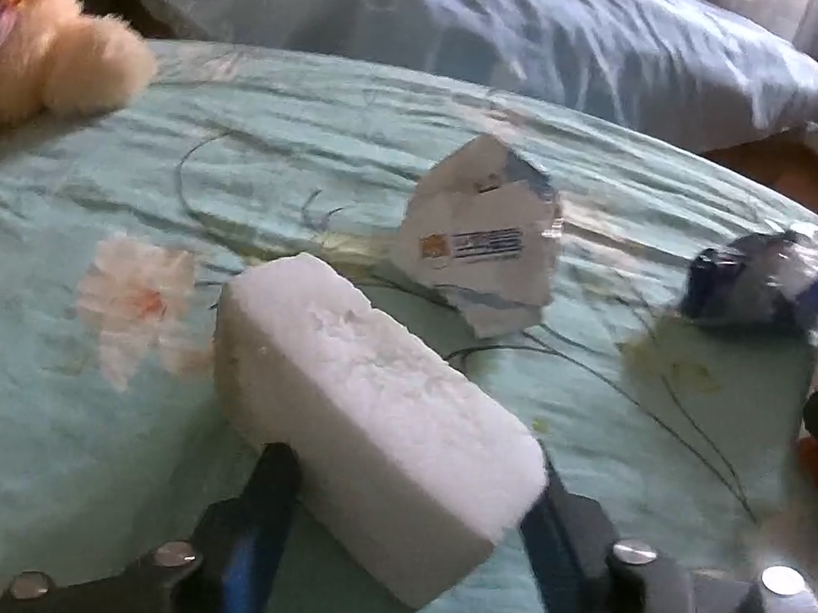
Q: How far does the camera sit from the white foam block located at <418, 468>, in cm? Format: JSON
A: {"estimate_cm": 8.7}
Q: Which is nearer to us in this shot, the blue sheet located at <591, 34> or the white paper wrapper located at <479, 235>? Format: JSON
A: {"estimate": "white paper wrapper"}
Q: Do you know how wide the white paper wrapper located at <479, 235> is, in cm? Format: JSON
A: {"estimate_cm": 5.7}
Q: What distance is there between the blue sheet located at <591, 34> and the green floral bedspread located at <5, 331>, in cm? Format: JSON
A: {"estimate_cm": 51.6}
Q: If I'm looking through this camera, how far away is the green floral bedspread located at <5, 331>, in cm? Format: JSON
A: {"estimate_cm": 14.6}
